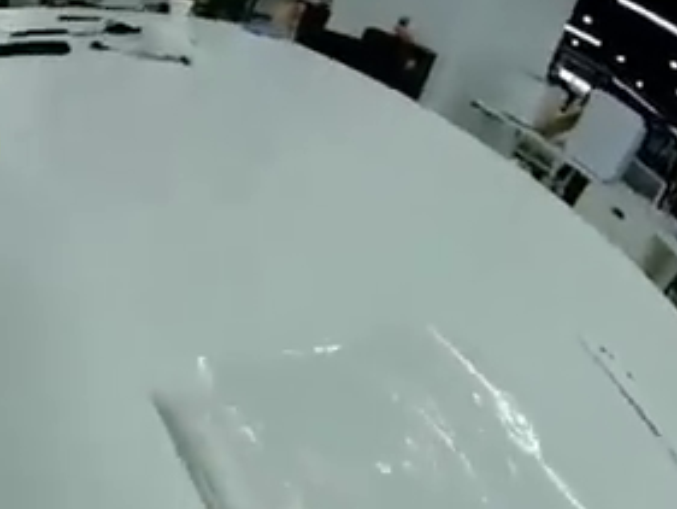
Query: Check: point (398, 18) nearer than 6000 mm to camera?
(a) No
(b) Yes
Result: b
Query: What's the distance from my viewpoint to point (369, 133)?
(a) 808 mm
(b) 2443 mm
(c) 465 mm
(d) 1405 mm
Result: a
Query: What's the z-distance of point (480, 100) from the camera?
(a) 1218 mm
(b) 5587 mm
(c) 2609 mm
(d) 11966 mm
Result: c
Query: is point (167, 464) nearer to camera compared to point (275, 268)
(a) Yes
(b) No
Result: a
